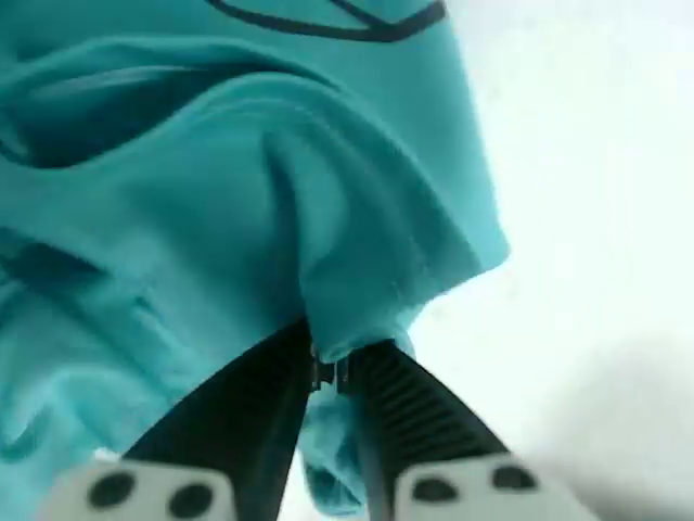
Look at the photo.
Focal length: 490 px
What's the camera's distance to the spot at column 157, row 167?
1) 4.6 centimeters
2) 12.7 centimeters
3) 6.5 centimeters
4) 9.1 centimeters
2
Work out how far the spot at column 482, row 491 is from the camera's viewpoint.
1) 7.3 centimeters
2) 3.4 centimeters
1
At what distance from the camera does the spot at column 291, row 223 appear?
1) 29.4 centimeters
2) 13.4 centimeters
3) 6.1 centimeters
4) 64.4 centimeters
2
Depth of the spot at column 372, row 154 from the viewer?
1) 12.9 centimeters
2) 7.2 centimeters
1
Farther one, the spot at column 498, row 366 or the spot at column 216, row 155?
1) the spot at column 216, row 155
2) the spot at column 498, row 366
2
